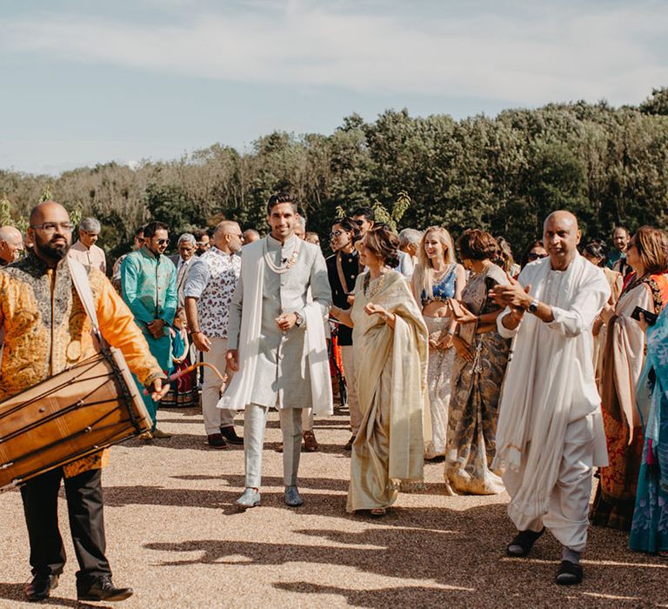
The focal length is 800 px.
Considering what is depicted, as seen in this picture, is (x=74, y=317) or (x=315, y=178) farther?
(x=315, y=178)

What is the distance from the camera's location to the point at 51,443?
424cm

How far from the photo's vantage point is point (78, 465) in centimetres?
446

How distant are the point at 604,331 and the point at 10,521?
484 centimetres

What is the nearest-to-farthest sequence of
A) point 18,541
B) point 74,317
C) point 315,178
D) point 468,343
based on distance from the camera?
1. point 74,317
2. point 18,541
3. point 468,343
4. point 315,178

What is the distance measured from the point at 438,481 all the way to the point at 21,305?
14.3 ft

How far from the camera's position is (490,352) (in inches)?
273

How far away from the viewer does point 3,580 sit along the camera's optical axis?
491cm

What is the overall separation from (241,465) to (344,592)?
363 centimetres

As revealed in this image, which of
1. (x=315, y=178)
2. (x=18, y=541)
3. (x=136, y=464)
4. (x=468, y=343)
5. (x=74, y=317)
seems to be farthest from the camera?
(x=315, y=178)

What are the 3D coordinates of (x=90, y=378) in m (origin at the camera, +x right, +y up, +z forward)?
(-1.30, -0.40, 4.30)

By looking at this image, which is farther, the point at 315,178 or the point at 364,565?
the point at 315,178

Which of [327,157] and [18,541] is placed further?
[327,157]

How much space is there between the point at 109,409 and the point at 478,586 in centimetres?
241

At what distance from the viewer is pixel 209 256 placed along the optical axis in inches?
369

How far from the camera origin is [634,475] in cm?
597

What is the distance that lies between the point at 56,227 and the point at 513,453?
3.11 metres

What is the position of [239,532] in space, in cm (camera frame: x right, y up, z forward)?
(-69, -166, 587)

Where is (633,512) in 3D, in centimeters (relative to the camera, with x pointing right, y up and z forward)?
(215, -149, 576)

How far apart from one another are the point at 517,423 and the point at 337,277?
423 centimetres

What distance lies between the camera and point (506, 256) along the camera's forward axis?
9.90m

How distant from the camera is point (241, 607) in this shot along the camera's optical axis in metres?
4.45

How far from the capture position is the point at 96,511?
4.52 metres
